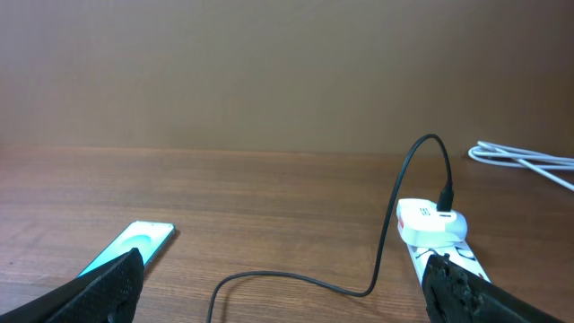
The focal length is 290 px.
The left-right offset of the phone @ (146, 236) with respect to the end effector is 18 centimetres left.
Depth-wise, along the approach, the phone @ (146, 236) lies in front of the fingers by 23 centimetres.
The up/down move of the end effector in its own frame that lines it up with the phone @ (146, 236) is 18 centimetres down.
